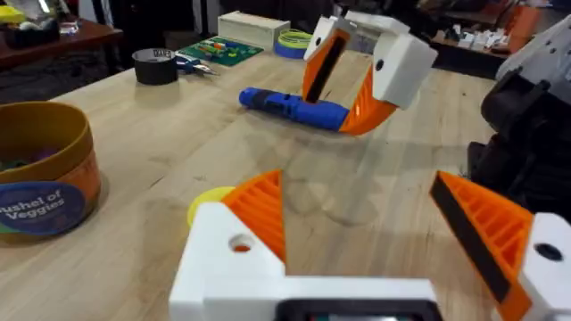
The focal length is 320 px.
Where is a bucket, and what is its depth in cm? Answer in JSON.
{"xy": [50, 182], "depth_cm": 30.1}
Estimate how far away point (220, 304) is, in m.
0.104
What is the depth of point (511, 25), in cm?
172.1
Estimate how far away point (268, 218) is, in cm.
15.3
